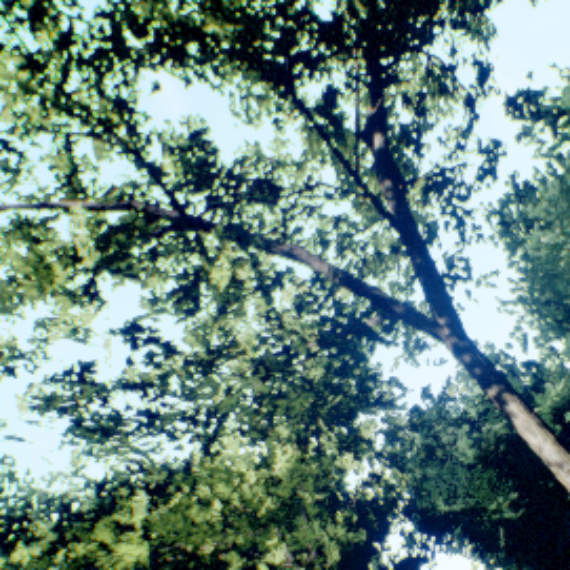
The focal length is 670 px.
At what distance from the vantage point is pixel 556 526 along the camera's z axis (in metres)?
50.3

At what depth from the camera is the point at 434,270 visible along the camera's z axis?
14.9m

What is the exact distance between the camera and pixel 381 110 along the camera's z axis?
16.9 metres

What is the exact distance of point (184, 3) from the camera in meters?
13.1

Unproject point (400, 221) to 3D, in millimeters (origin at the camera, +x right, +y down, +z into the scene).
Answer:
(2711, -1398, 15639)

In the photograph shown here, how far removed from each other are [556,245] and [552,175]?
21.2 ft

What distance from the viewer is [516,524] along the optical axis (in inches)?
2048

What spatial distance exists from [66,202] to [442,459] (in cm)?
4206

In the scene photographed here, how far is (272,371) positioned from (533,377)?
43.5 metres

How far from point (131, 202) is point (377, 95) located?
6.23 m

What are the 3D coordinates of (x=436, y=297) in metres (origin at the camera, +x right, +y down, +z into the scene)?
(3.32, 0.28, 14.48)

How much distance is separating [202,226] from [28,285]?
3945 millimetres

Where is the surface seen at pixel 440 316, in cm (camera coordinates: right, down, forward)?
(338, 68, 1429)

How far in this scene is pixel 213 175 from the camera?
16648mm

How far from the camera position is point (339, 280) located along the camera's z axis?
1508 centimetres

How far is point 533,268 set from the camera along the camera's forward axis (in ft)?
92.7

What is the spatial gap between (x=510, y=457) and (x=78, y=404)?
4372cm

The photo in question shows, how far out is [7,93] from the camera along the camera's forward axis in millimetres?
12225
